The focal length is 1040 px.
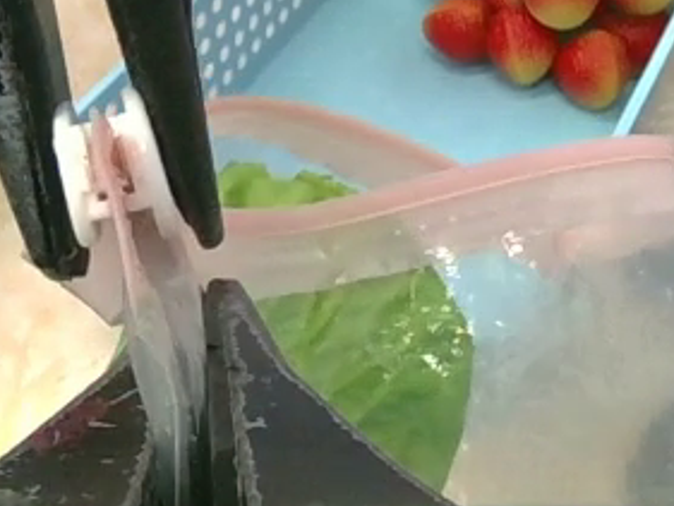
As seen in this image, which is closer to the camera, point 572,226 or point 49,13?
point 49,13

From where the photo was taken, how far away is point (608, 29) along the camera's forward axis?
535 mm

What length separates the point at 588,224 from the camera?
0.176 m

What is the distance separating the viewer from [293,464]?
0.282ft

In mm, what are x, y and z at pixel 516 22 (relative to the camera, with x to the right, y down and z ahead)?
(91, -118, 534)

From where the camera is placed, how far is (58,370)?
1.496ft

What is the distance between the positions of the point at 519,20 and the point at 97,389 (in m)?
0.466

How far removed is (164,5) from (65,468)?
0.042 metres

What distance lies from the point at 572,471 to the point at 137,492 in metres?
0.113

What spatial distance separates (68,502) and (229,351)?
0.139 feet

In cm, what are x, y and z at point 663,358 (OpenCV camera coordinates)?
(5.3, 1.7, 18.0)

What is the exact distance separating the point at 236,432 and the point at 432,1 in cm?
55.0

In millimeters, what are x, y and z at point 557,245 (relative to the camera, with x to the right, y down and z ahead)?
(36, -2, 175)

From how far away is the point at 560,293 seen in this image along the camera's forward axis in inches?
6.89

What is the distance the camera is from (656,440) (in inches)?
7.14

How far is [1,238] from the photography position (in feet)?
1.646

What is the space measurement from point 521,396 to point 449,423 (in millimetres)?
13

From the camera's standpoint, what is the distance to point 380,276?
17.1 centimetres

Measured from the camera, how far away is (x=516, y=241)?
174mm
